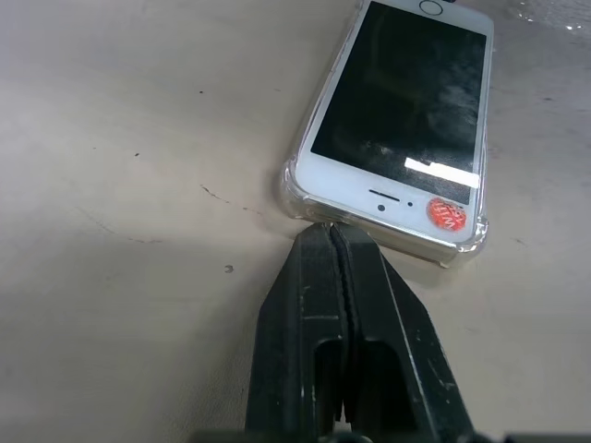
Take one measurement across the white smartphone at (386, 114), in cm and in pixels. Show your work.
True size ≈ 5.8 cm
Opposite edges: (319, 92), (485, 147)
Size in pixels = √((485 - 319)² + (147 - 92)²) = 175 px
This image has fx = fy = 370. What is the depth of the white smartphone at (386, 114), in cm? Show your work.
Distance = focal length × true size / size in pixels = 370 × 5.8 / 175 = 12.3 cm
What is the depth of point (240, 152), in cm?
11.7
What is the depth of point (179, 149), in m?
0.115
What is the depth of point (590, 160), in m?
0.132
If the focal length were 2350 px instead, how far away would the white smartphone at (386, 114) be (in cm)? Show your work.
Distance = focal length × true size / size in pixels = 2350 × 5.8 / 175 = 77.9 cm
